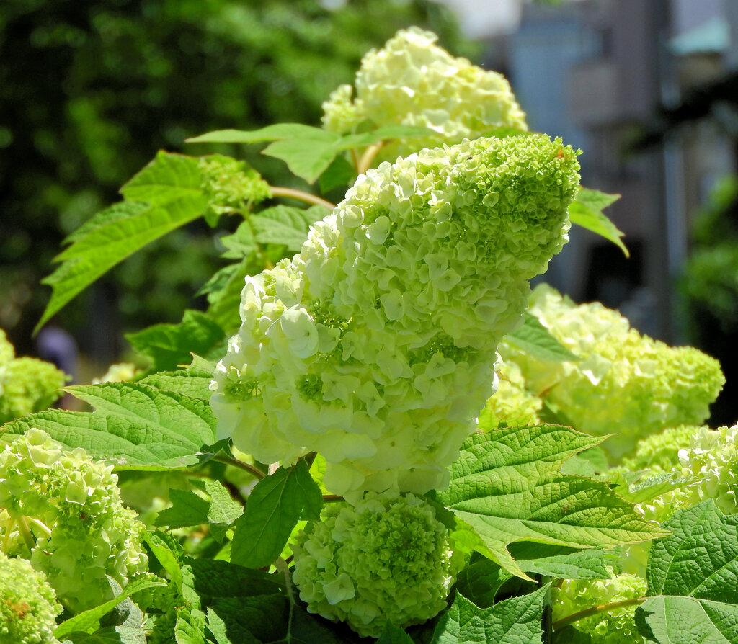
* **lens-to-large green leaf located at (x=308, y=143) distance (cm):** 112.8
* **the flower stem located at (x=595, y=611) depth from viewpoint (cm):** 83.2
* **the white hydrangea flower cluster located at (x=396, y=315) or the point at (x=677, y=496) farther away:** point at (x=677, y=496)
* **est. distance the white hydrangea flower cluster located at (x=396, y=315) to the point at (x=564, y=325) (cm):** 41.0
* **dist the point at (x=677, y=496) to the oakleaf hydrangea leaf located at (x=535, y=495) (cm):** 12.4
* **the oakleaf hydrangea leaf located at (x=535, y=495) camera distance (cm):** 82.3
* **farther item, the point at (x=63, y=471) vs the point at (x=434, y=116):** point at (x=434, y=116)
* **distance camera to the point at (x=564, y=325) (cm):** 114.2
